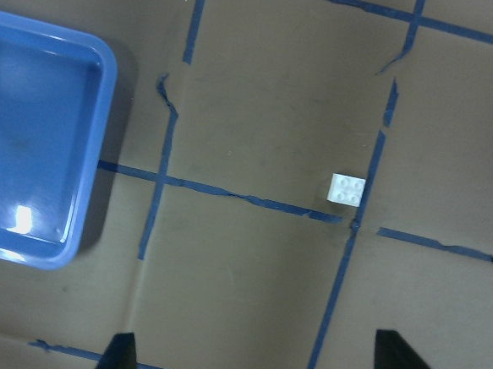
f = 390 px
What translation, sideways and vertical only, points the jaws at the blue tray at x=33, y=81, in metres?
Left: 0.229 m / up: 0.165 m

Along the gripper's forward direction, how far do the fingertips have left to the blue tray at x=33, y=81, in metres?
~0.299 m

